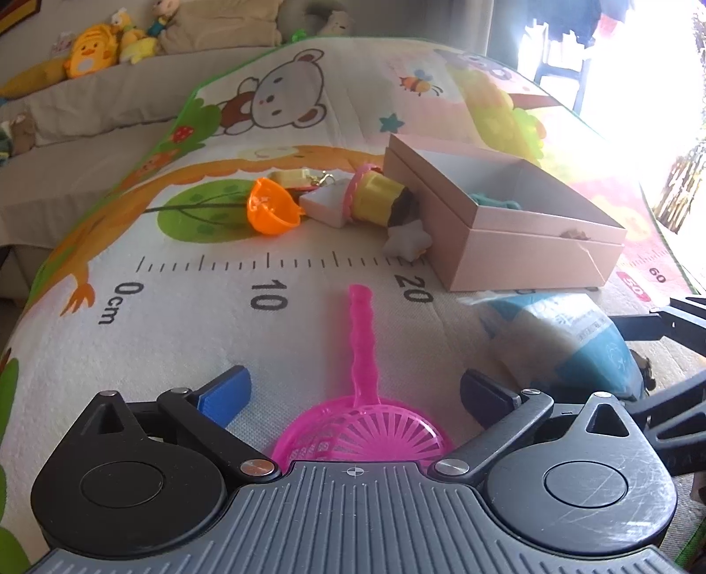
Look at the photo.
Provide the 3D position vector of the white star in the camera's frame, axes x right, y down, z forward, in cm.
(4.1, -3.7, 24.8)
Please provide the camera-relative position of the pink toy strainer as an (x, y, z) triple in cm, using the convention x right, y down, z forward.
(0.2, 4.5, 10.6)
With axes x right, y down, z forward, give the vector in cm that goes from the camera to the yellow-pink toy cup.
(1.8, -7.9, 26.1)
